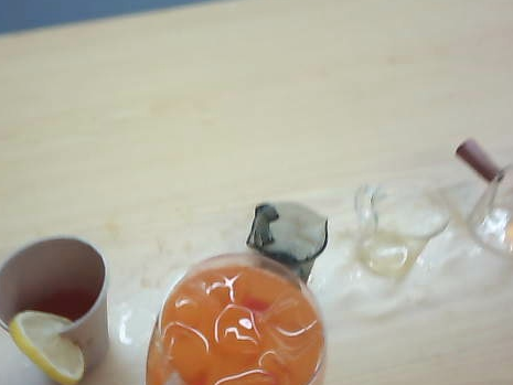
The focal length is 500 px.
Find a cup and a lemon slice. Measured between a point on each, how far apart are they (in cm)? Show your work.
Cup: at (55, 275), depth: about 36.8 cm
Lemon slice: at (35, 330), depth: about 29.4 cm
Offset across the image: about 2.6 cm
Depth offset = 36.8 - 29.4 = 7.4 cm
Distance = sqrt(offset across the image^2 + depth offset^2) = sqrt(2.6^2 + 7.4^2) = 7.8 cm
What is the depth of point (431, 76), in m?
0.604
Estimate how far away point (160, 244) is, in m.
0.455
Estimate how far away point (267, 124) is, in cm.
55.2
